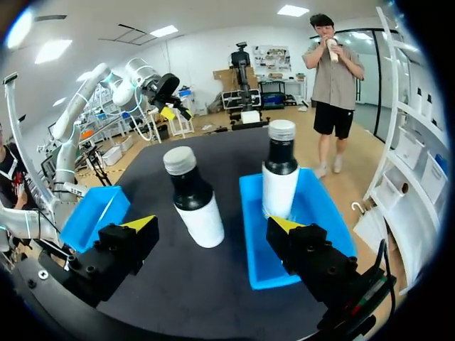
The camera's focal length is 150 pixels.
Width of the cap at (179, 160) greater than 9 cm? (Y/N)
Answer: N
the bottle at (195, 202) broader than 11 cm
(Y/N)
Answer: N
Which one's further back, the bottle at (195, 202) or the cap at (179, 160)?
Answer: The bottle
